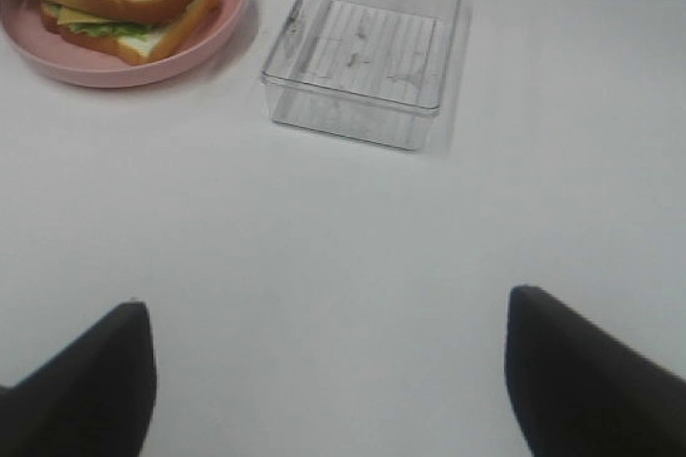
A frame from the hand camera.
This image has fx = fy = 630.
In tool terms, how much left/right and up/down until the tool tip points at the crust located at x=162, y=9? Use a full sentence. Depth aside, aligning with the crust located at x=162, y=9 needs a move of 115 millimeters to the left and 17 millimeters up.
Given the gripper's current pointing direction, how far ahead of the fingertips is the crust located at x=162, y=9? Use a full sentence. Ignoring sideways offset, the crust located at x=162, y=9 is ahead of the fingertips along the approach axis by 408 millimeters.
